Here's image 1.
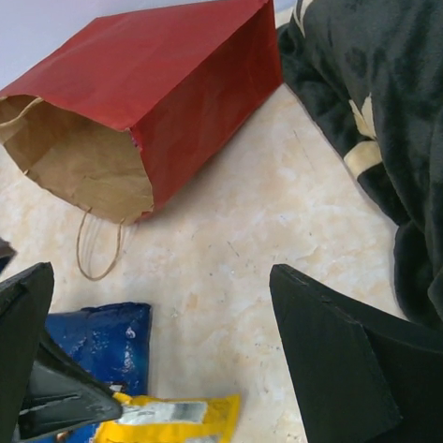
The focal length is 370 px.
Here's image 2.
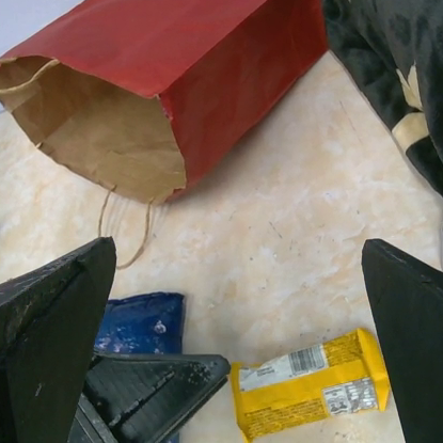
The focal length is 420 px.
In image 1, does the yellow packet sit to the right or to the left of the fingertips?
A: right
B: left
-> B
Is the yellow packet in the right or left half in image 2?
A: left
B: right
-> B
